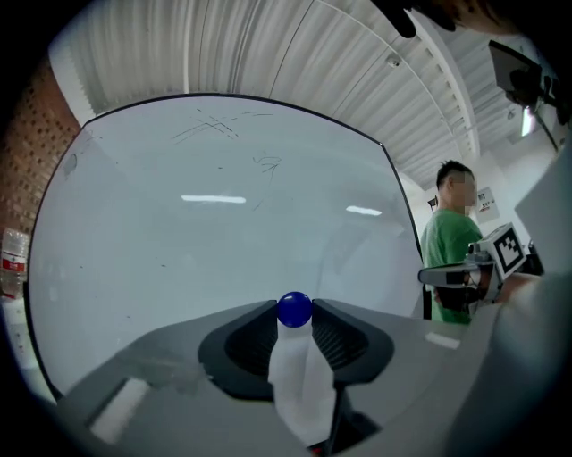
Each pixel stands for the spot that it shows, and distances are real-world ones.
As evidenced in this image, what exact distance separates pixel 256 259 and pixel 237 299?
5.9 centimetres

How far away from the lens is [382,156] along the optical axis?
384 millimetres

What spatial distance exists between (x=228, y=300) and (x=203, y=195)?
0.150 meters

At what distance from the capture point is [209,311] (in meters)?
0.141

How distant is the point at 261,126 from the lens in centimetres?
24.8

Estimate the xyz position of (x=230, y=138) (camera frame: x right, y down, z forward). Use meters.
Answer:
(-0.109, -0.172, 0.217)

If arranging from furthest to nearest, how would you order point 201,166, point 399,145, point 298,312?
point 399,145 → point 201,166 → point 298,312

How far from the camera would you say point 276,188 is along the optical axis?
21.5 centimetres

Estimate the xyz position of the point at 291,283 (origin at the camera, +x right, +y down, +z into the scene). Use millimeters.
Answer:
(6, 77, 182)

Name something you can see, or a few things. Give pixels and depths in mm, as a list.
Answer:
- magnet (294,309): 95 mm

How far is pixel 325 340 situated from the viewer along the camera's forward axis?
8.1 cm

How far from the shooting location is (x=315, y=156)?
0.873 feet

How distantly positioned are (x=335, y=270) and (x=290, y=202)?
13.5 centimetres

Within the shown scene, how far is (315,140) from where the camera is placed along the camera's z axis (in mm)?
284

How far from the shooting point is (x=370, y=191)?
29.4cm

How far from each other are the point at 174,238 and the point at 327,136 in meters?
0.395

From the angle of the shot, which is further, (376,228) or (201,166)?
(376,228)
